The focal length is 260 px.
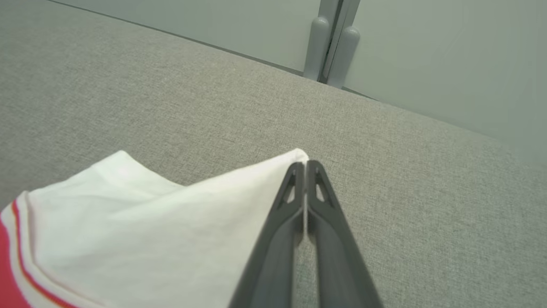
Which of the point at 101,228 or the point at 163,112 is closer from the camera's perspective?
the point at 101,228

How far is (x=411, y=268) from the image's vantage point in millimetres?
179

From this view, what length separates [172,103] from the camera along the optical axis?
242mm

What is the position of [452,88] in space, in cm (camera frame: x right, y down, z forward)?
(41.3, -15.1, 55.6)

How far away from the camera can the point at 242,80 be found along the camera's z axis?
0.271 meters

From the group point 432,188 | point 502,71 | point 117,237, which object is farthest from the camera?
point 502,71

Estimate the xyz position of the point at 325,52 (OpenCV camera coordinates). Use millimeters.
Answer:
(129, -251, 628)

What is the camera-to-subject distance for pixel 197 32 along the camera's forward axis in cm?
70.8

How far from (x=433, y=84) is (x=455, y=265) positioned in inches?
20.33

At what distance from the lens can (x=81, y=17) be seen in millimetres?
306

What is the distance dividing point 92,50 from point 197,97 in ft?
0.419

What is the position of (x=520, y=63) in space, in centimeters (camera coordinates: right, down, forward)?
(48.6, -17.8, 45.2)

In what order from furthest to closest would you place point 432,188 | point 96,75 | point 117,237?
point 96,75 > point 432,188 > point 117,237

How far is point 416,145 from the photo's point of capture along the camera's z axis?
0.243 meters

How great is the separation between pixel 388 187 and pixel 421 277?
71 millimetres

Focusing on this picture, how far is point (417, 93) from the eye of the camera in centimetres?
60.7

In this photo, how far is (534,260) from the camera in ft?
0.619

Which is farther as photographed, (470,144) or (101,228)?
(470,144)

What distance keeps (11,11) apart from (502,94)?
2.740 ft

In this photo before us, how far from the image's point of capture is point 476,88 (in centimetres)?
52.9

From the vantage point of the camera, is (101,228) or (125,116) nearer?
(101,228)

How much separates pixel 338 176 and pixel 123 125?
18.4 cm

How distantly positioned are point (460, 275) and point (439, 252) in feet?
0.069
